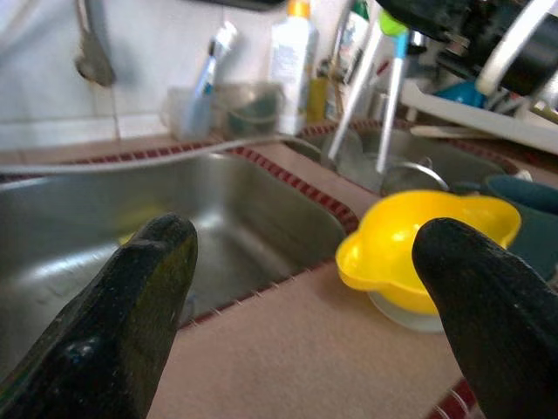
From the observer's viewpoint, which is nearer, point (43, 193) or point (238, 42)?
point (43, 193)

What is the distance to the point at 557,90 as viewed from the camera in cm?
21.9

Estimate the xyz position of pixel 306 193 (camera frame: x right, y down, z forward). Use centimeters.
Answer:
(3.6, -2.0, 49.5)

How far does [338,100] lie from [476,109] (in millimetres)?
295

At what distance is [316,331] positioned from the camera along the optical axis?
0.893ft

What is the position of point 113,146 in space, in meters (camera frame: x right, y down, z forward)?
(-0.258, -0.095, 0.538)

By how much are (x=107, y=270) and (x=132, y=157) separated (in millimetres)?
493

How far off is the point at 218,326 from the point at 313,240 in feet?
0.82

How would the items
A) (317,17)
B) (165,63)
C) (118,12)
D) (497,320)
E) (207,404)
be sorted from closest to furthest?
(497,320) → (207,404) → (118,12) → (165,63) → (317,17)

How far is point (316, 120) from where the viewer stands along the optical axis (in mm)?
788

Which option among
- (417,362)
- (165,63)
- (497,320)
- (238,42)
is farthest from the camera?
(238,42)

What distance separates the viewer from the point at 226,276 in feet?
1.79

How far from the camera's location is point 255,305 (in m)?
0.29

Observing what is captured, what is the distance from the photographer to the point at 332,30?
74.6cm

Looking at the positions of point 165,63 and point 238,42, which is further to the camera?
point 238,42

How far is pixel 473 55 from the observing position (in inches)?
9.58

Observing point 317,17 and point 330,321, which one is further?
point 317,17

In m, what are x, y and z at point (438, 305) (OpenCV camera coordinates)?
(0.041, 0.026, 0.091)

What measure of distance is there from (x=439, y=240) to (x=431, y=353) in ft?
0.71

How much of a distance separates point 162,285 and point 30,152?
0.53 m

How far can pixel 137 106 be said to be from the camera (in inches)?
22.20

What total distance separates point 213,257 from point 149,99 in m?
0.28

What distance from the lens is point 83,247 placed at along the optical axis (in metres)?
0.51
